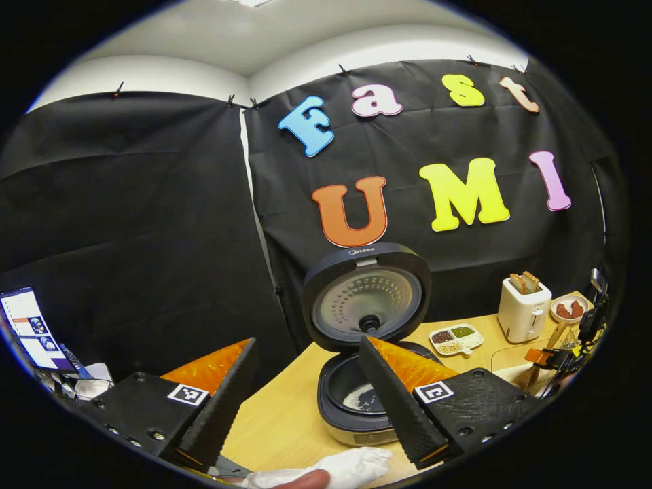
The divided snack tray at (454, 339) from the spot at (371, 295), distance?
(a) 57.2 cm (b) 23.8 cm (c) 15.4 cm (d) 36.9 cm
=> (d)
What is the distance between the camera and the spot at (267, 114)?
(a) 92.2 cm (b) 133.5 cm
=> (a)
Taking 20 cm as the threshold, is the divided snack tray at (454, 339) beyond it from the camera?
(a) No (b) Yes
=> (b)
Can you tell if the spot at (439, 254) is closer to the camera than the spot at (289, 291)?
(a) No (b) Yes
=> (b)
Compute the depth of the spot at (371, 295) in camera coordinates.
(a) 23.4 cm (b) 11.0 cm (c) 34.2 cm (d) 16.1 cm
=> (c)
Less than 100 cm between the lens and the spot at (446, 331)?
(a) Yes (b) No
=> (a)
Say the depth of the spot at (242, 114).
(a) 48.7 cm (b) 95.0 cm (c) 185.1 cm (d) 360.8 cm
=> (b)
Estimate how far from the lens the spot at (276, 267) is.
(a) 55.9 cm (b) 98.9 cm
=> (b)
